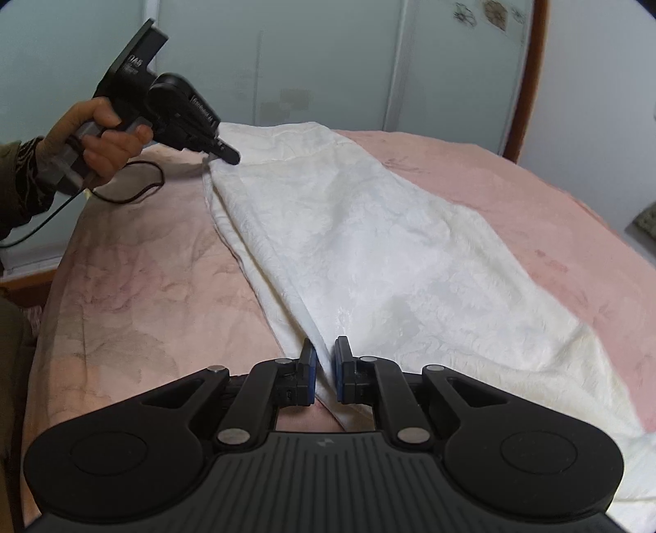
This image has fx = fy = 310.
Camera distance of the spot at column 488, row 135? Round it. 1.24 m
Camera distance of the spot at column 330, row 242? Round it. 0.21 m
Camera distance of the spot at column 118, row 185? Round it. 0.29 m
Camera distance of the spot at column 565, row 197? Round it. 0.50 m
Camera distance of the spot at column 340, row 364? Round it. 0.11 m
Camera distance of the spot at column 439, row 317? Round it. 0.16 m
